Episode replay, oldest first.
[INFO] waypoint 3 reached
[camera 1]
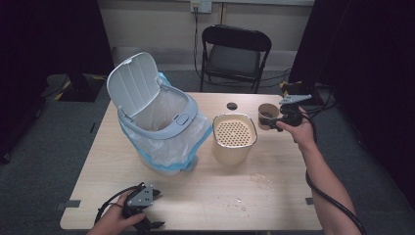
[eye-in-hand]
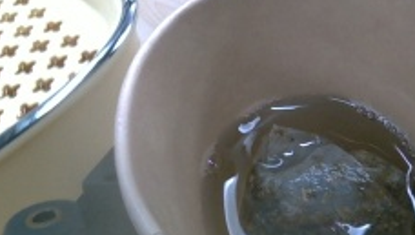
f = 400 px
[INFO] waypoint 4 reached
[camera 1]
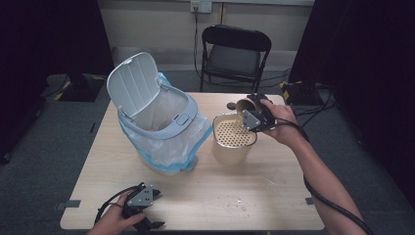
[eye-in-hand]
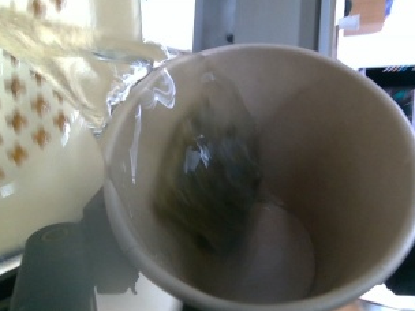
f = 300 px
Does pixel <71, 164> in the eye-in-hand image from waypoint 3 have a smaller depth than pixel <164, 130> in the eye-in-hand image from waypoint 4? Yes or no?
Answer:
No
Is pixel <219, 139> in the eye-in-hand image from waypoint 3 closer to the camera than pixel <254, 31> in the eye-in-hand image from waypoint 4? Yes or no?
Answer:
Yes
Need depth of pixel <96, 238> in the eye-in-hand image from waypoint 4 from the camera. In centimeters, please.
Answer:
Approx. 7.3cm
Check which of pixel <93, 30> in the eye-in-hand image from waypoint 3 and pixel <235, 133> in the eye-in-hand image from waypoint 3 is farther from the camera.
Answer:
Pixel <93, 30> in the eye-in-hand image from waypoint 3
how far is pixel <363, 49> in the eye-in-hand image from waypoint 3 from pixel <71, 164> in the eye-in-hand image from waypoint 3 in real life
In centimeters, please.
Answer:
Approx. 9.1cm
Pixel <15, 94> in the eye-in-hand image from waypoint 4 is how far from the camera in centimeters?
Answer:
Approx. 11.4cm
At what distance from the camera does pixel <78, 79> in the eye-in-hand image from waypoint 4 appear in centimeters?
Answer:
Approx. 13.7cm
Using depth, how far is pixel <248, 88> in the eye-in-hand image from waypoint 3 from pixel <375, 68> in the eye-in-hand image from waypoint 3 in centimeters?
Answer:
Approx. 3.7cm
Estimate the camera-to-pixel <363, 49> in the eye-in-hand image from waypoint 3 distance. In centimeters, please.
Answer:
Approx. 10.1cm
